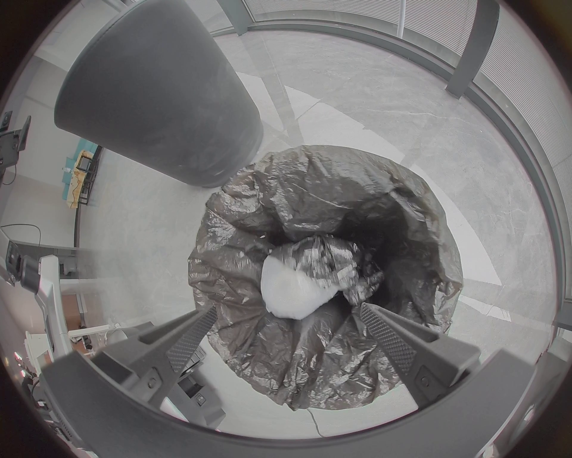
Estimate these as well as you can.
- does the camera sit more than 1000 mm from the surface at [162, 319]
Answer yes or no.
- no
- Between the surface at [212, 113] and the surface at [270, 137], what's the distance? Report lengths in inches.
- Best guess: 8.4 in.
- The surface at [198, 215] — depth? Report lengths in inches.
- It's roughly 17.6 in from the lens.
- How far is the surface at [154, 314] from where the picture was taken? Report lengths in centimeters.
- Close to 49.0 cm.
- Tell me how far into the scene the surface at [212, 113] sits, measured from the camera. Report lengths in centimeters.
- I'd say 21.7 cm.
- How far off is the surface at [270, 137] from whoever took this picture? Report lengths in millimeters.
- 402 mm, roughly.
